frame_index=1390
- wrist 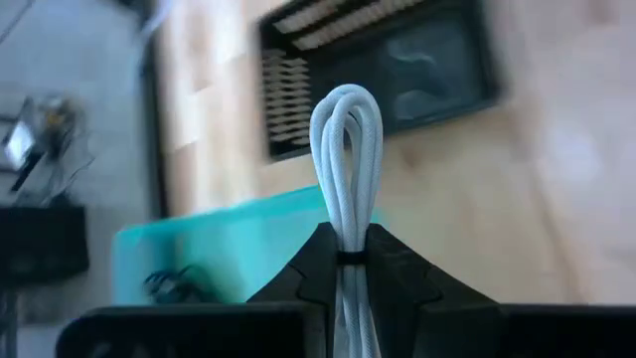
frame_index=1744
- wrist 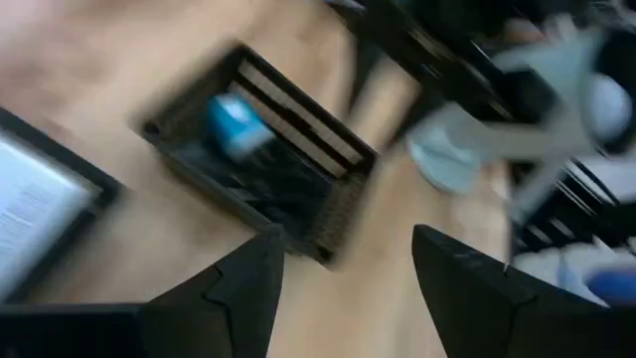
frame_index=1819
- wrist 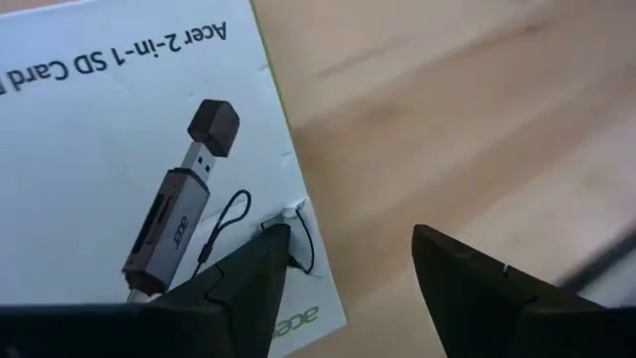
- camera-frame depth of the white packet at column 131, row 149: 7.1 centimeters
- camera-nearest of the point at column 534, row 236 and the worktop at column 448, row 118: the worktop at column 448, row 118
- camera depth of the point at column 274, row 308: 8.9 centimeters
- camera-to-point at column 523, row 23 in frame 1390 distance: 19.2 centimeters
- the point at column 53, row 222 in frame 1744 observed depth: 14.8 centimeters
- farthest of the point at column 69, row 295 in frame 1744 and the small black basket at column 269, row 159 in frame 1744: the small black basket at column 269, row 159 in frame 1744
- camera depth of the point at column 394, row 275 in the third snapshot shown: 11.6 centimeters
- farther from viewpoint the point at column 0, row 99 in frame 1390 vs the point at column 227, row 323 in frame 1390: the point at column 0, row 99 in frame 1390
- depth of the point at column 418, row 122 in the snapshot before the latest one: 20.1 centimeters
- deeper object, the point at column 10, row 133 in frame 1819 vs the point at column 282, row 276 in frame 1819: the point at column 282, row 276 in frame 1819
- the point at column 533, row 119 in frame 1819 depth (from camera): 11.6 centimeters
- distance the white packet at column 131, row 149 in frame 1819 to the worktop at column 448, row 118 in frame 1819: 9.2 centimeters
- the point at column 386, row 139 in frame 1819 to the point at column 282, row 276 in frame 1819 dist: 5.2 centimeters
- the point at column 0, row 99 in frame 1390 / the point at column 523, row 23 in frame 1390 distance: 348.6 centimeters
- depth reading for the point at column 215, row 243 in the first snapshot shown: 31.9 centimeters
